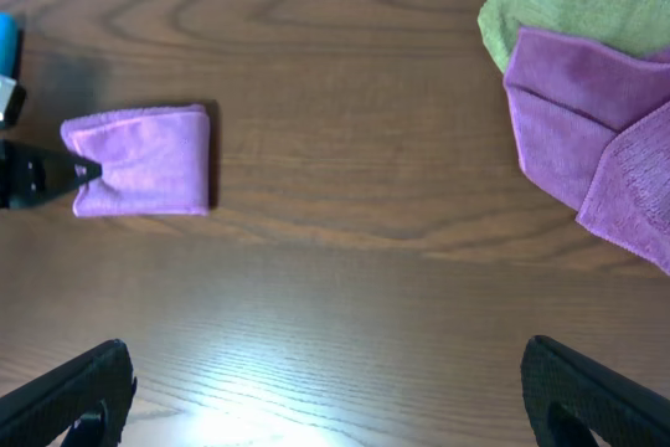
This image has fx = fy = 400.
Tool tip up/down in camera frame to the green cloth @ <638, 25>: up
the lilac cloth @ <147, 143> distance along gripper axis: 33 cm
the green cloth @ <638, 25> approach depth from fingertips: 27 cm
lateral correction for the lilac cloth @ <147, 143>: left by 18 cm
